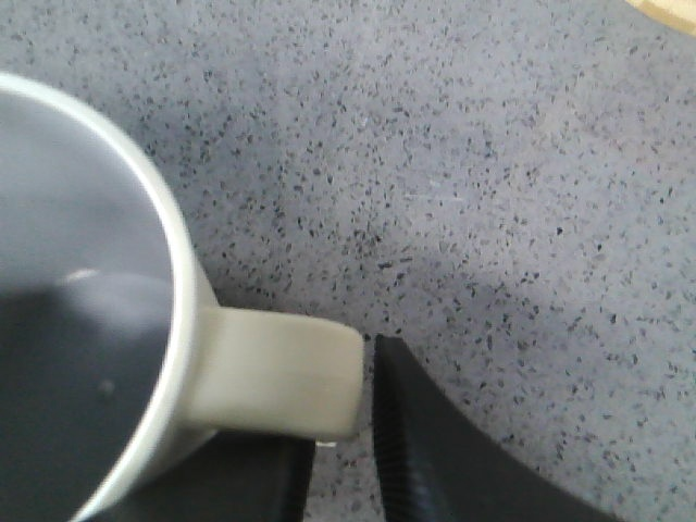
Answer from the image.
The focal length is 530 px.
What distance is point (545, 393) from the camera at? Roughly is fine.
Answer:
17 cm
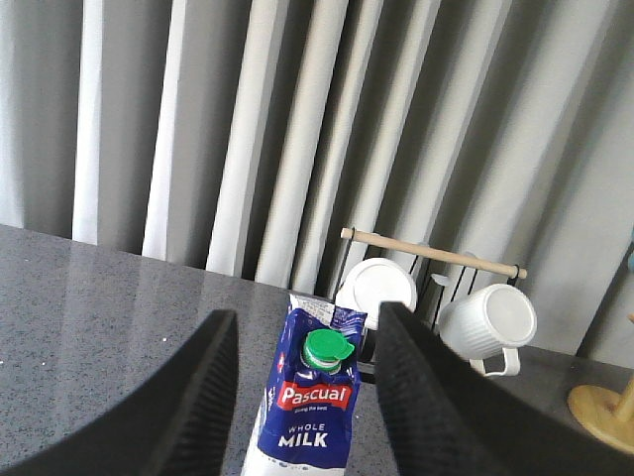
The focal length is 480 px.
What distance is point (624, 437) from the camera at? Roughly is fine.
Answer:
63 cm
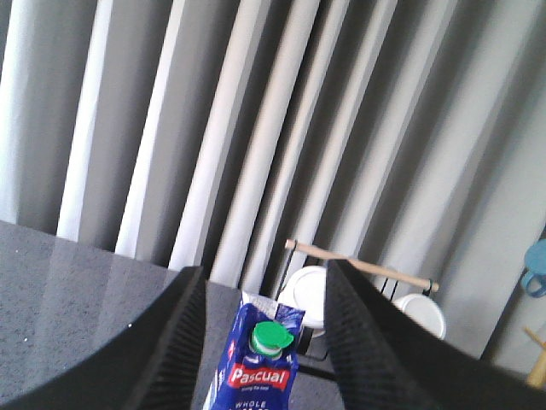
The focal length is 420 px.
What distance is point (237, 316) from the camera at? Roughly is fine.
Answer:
40 cm
